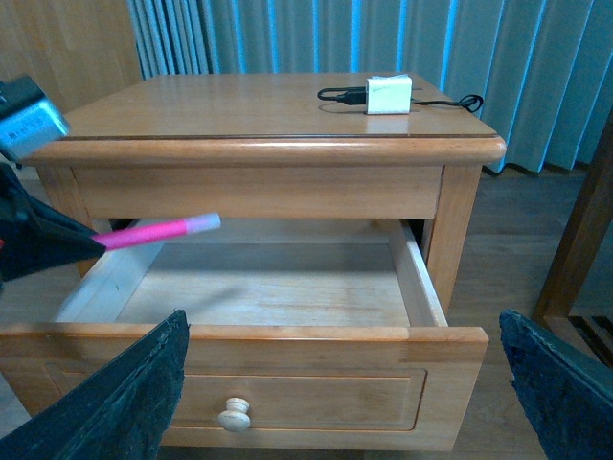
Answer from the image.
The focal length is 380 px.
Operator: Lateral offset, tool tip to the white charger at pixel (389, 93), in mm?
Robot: Roughly 80 mm right.
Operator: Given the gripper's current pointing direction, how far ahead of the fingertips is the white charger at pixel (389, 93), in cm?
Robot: It's 36.2 cm.
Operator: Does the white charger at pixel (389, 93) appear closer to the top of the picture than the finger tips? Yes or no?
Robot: Yes.
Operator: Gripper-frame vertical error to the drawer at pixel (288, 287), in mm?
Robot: The gripper should go 224 mm down.
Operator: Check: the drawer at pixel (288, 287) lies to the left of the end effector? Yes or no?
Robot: Yes.
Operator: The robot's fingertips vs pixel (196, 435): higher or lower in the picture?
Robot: In the picture, the robot's fingertips appear higher than pixel (196, 435).
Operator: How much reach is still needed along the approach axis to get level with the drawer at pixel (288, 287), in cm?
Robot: 30.2 cm more.
